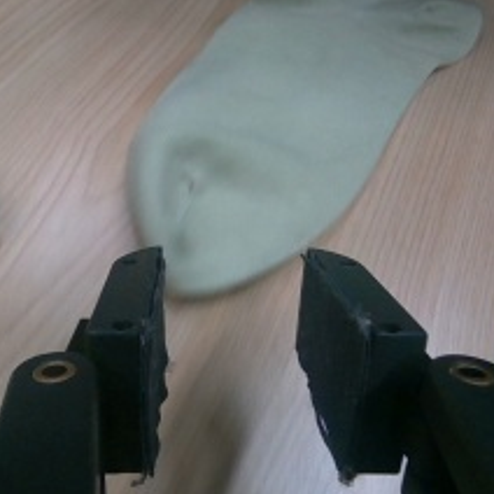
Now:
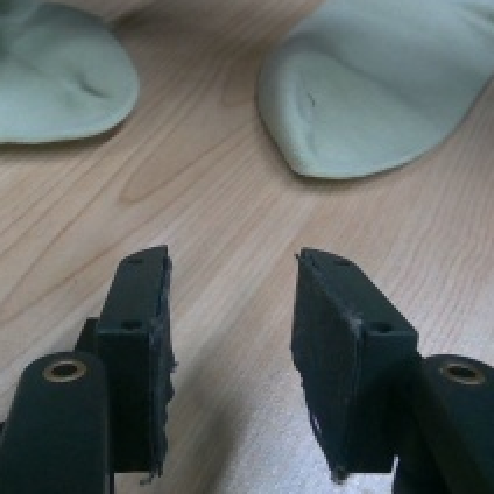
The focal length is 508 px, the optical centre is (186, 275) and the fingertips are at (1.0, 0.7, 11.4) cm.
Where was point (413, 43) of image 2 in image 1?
[314, 79]
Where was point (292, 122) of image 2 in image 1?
[161, 223]
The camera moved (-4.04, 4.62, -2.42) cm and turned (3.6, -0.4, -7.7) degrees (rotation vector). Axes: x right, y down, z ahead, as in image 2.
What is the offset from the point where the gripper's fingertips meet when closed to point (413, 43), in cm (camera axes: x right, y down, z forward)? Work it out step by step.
Match in image 1: (314, 79)
Lens distortion: small
Corrected for the turn = (314, 79) rotated by (-3.6, 0.4, 7.7) degrees = (338, 133)
Disparity in y = 133 − 43 = 90 px
Pixels from centre = 133 − 275 = -142 px
Depth = (focal length × move down − pixels from centre × move ahead) ÷ disparity = (508 × 4.62 − (-142) × (-2.42)) ÷ 90 = (2346.96 − 343.64) ÷ 90 = 2003.32 ÷ 90 = 22.3 cm
Right of the camera ≈ 10.1 cm
Down from the camera ≈ -10.3 cm
From the fingertips = (right, down, depth) − fingertips = (10.1, -10.3, 22.3) − (1.0, 0.7, 11.4) = (9.1, -11.0, 10.9) cm
Between the fingers? no
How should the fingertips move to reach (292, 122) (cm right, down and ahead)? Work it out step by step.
Match in image 1: (161, 223)
Lens distortion: small
Corrected for the turn = (161, 223) rotated by (-3.6, 0.4, 7.7) degrees = (170, 252)
Disparity in y = 252 − 122 = 130 px
Pixels from centre = 252 − 275 = -23 px
Depth = (focal length × move down − pixels from centre × move ahead) ÷ disparity = (508 × 4.62 − (-23) × (-2.42)) ÷ 130 = (2346.96 − 55.66) ÷ 130 = 2291.3 ÷ 130 = 17.6 cm
Right of the camera = (x − centre x) × depth ÷ focal length = (292 − 186) × 17.6 ÷ 508 = 3.7 cm
Down from the camera = (y − centre y) × depth ÷ focal length = (122 − 275) × 17.6 ÷ 508 = -5.3 cm
From the fingertips = (right, down, depth) − fingertips = (3.7, -5.3, 17.6) − (1.0, 0.7, 11.4) = (2.7, -6.0, 6.2) cm
Between the fingers? no
